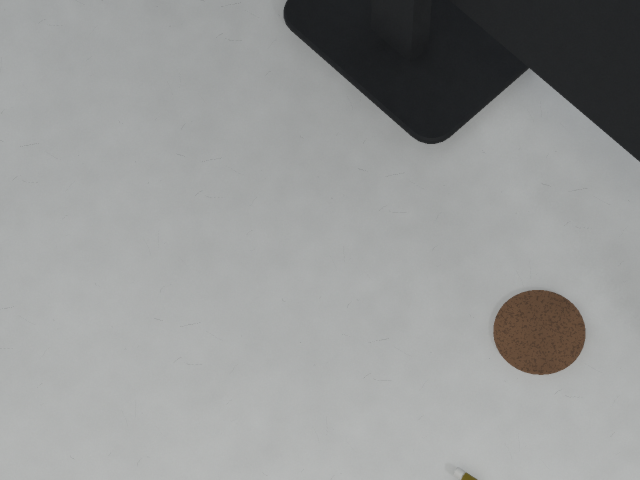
### distance from camera to the coaster near <539, 332> (feet)? Roughly is fine. Answer in JSON.
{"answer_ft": 9}

### distance from camera to the spot at <628, 126> (feet)? Roughly is fine. Answer in JSON.
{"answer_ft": 8}

### distance from camera to the spot at <216, 210> (feet)? Roughly is fine. Answer in JSON.
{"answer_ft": 9}

### distance from camera to the spot at <478, 50> (feet)? Roughly is fine. Answer in JSON.
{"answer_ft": 9}

### distance from camera to the spot at <425, 413> (feet)? Roughly is fine. Answer in JSON.
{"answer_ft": 8}

### distance from camera to the spot at <67, 372> (feet)? Roughly is fine. Answer in JSON.
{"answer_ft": 9}

